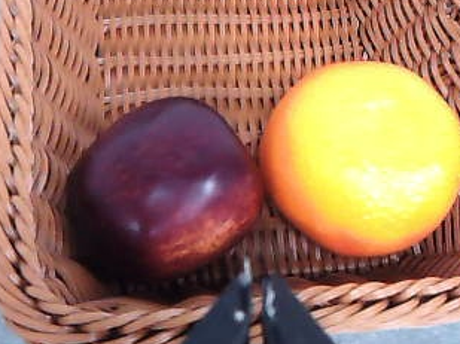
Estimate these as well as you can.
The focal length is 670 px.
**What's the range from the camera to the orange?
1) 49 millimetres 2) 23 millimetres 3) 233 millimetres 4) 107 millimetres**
3)

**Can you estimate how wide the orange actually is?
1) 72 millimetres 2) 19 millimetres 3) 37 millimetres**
1)

